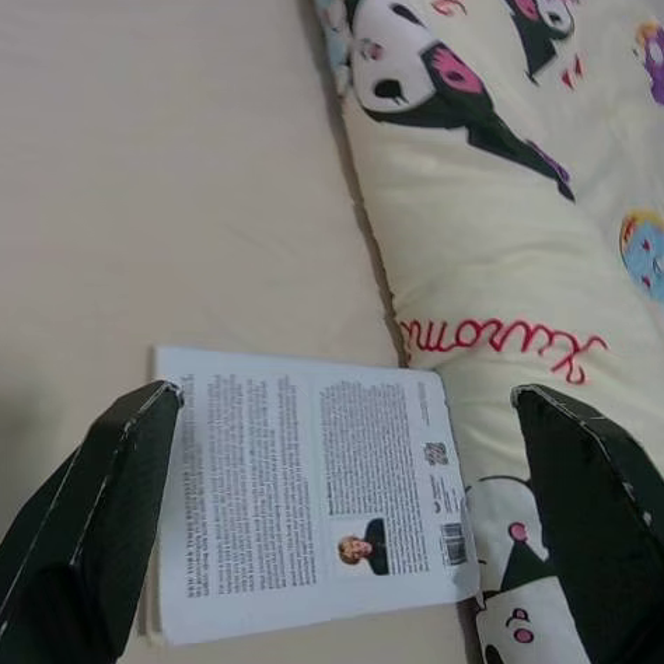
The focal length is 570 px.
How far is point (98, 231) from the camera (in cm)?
32.7
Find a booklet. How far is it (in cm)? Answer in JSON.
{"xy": [313, 505], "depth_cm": 32.4}
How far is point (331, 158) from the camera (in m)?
0.446
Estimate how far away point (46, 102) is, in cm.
33.8
